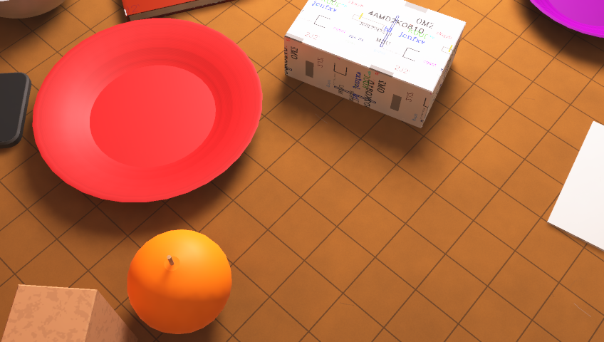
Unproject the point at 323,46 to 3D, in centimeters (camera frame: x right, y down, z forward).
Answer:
(1.7, -9.7, 47.6)

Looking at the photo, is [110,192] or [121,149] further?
[121,149]

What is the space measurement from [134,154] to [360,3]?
219 millimetres

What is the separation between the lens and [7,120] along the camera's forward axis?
48.7cm

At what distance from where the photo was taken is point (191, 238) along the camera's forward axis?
0.386 meters

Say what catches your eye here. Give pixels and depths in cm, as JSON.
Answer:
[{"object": "box", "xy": [374, 53], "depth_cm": 47.4}, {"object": "plate", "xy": [147, 110], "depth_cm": 49.8}]

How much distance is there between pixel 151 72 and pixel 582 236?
1.196ft

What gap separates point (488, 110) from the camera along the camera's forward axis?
1.663ft

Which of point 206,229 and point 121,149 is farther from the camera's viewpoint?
point 121,149

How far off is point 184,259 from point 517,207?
9.91 inches

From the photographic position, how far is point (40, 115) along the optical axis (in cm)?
47.6

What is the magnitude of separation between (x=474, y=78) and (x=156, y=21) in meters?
0.277

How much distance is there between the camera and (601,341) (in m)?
0.412

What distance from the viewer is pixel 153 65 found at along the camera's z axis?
0.522m

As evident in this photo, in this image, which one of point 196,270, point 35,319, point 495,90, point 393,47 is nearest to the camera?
point 35,319

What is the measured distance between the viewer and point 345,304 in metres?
0.422

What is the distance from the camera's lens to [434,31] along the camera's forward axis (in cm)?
48.6

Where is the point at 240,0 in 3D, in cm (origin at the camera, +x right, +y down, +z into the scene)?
(-5.7, -15.8, 56.7)
